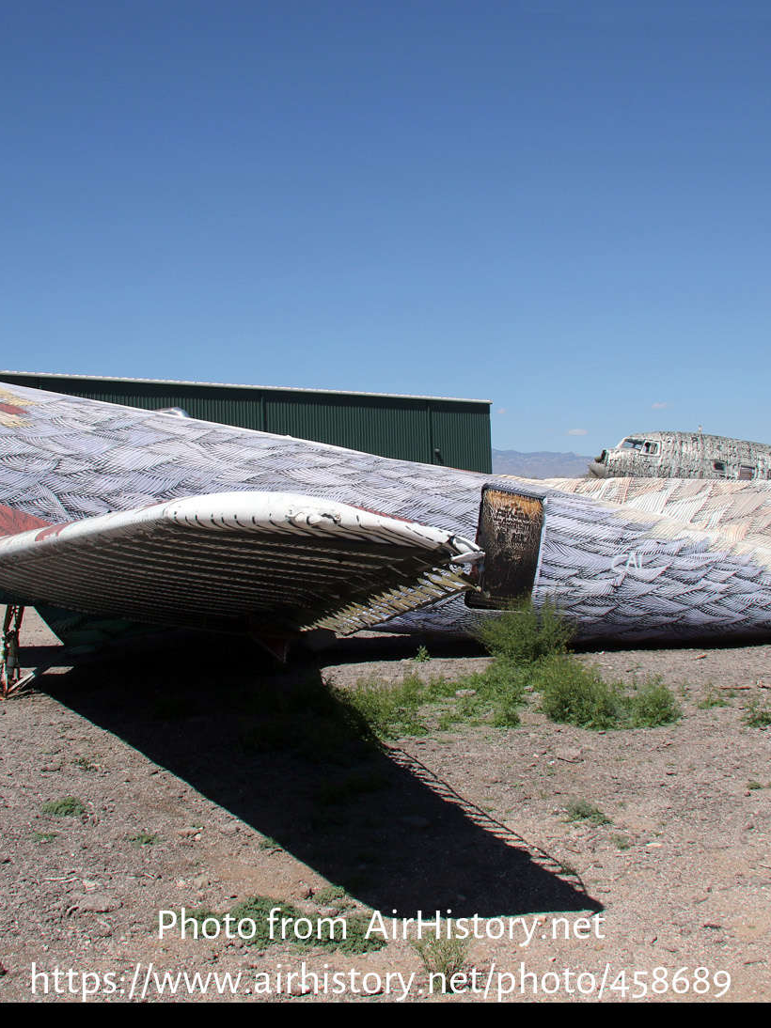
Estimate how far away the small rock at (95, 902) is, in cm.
370.9
